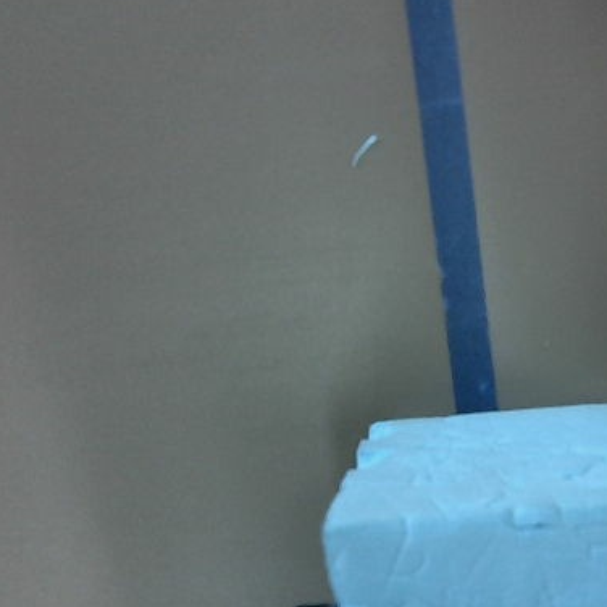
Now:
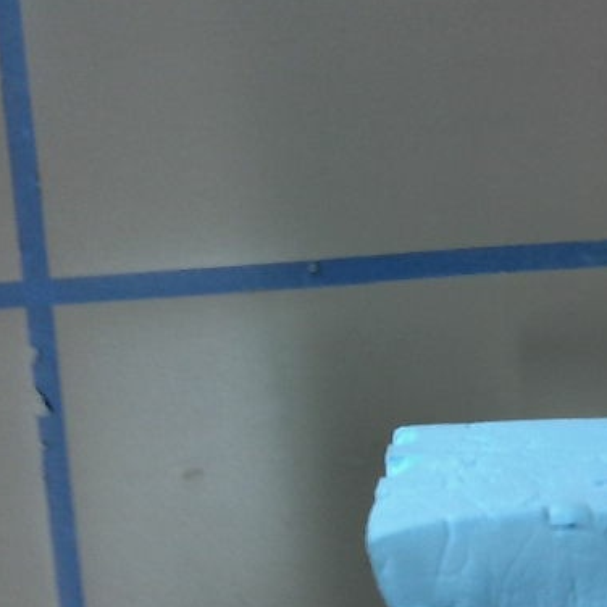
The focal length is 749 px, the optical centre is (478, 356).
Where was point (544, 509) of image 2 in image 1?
moved
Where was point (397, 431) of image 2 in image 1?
moved
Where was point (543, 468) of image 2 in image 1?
moved
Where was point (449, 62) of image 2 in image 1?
out of view
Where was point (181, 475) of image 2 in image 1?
out of view
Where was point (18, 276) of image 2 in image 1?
hidden
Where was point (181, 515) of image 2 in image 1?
out of view
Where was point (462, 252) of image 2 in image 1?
out of view
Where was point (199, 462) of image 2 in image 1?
out of view
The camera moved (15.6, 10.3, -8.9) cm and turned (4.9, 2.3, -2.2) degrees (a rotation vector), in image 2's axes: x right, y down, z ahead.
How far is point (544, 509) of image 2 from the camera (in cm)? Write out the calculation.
Match in image 1: it moved, so can't triangulate
Estimated depth ≈ 12.9 cm
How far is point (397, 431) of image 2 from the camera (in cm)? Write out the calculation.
Match in image 1: it moved, so can't triangulate
Estimated depth ≈ 16.6 cm
